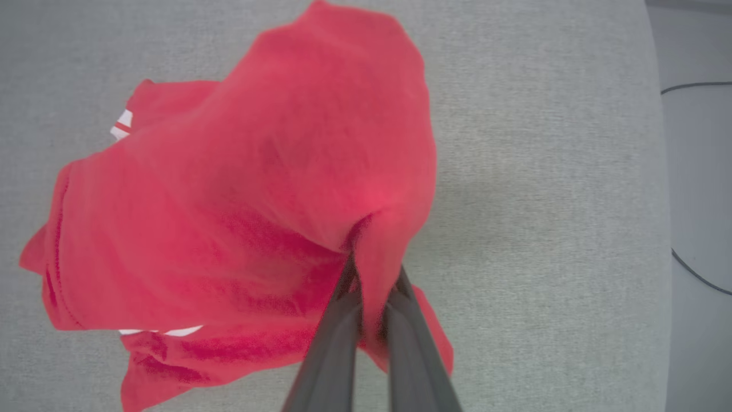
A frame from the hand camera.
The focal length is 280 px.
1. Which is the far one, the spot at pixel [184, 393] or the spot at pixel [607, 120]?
the spot at pixel [607, 120]
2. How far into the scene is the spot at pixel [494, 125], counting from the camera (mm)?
211 mm
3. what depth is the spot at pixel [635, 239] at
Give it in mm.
200 mm
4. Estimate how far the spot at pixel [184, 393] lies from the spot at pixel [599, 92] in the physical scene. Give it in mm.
379 mm
